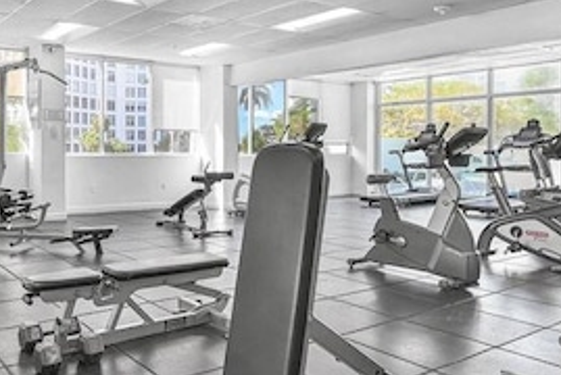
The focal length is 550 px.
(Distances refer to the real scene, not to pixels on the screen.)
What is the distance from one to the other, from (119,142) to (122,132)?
8.5 inches

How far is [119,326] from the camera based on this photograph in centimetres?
348

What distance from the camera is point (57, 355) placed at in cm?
267

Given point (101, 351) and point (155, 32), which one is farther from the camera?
point (155, 32)

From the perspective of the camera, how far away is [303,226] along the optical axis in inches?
52.6

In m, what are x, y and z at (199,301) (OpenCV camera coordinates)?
(-0.61, 0.80, 3.89)

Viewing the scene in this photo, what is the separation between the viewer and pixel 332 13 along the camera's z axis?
285 inches

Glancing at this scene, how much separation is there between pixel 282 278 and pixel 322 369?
181 cm

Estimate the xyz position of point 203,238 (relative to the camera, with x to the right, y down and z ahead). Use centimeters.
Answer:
(-106, 65, 707)

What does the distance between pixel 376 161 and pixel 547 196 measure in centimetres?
758

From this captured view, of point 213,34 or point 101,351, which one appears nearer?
point 101,351

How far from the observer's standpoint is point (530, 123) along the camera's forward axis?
6620 millimetres

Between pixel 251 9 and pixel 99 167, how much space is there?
4.51 m

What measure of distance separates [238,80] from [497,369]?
8.06 metres

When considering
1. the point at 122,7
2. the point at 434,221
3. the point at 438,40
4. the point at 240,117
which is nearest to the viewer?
the point at 434,221

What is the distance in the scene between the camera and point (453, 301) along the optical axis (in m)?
4.59

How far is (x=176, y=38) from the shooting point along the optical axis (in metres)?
8.28

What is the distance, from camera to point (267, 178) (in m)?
1.47

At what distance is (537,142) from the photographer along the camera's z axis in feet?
20.0

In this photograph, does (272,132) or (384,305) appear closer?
(384,305)

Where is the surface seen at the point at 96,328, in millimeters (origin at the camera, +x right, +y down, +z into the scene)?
(-1220, 917, 3454)

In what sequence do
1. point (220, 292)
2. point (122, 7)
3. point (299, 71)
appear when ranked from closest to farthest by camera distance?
point (220, 292), point (122, 7), point (299, 71)

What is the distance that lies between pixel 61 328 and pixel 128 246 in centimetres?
360
